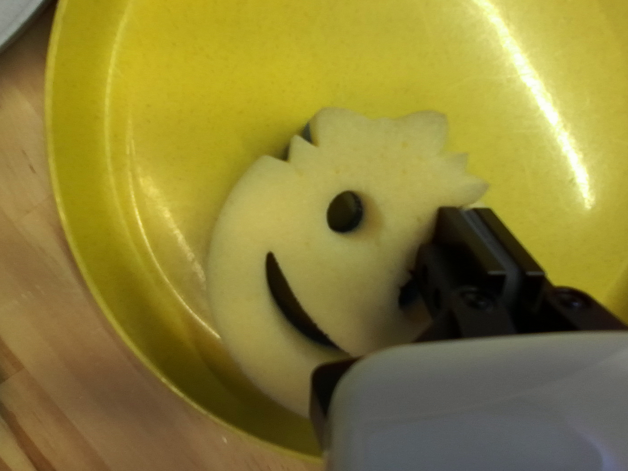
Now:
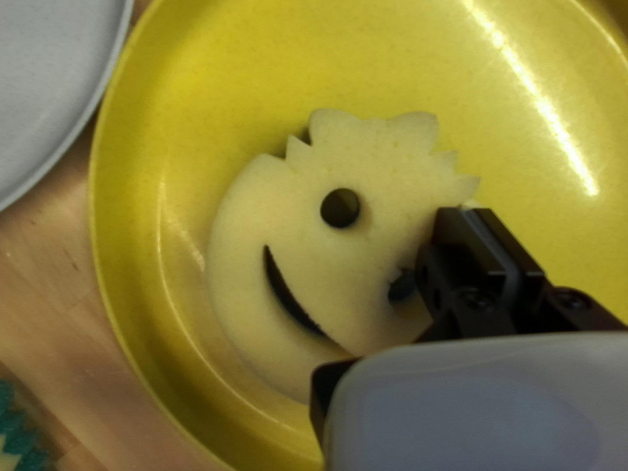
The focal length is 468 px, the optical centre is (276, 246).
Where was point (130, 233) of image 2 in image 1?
[91, 130]
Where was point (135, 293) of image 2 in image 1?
[92, 196]
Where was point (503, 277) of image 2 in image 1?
on the gripper
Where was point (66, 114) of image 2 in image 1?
out of view
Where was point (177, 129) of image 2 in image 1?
[151, 22]
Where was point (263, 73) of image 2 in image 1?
out of view
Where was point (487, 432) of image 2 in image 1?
on the gripper
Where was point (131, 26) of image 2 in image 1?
out of view
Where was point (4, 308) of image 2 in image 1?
out of view
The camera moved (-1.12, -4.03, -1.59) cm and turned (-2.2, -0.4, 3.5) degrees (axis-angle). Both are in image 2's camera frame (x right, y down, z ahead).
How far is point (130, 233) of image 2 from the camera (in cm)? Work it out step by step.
Same point in image 1: (91, 130)
Lens distortion: small
Corrected for the turn = (91, 130) rotated by (2.2, 0.4, -3.5) degrees = (86, 123)
Disparity in y = 123 - 233 = -110 px
Pixels from centre = 123 - 246 = -123 px
Depth = (focal length * move down - pixels from centre * move ahead) / disparity = (468 * (-4.03) - (-123) * (-1.59)) / (-110) = (-1886.04 - 195.57) / (-110) = -2081.61 / (-110) = 18.9 cm
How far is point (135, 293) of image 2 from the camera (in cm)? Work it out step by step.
Same point in image 1: (92, 196)
Lens distortion: small
Corrected for the turn = (92, 196) rotated by (2.2, 0.4, -3.5) degrees = (92, 189)
Disparity in y = 189 - 293 = -104 px
Pixels from centre = 189 - 246 = -57 px
Depth = (focal length * move down - pixels from centre * move ahead) / disparity = (468 * (-4.03) - (-57) * (-1.59)) / (-104) = (-1886.04 - 90.63) / (-104) = -1976.67 / (-104) = 19.0 cm
